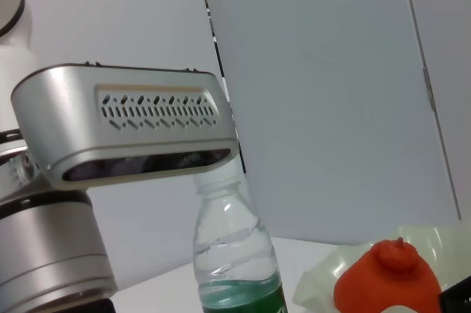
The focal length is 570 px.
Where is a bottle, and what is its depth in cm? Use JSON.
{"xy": [236, 267], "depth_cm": 40.1}
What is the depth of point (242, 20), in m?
0.883
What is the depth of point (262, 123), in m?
0.890
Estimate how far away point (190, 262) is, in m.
0.884
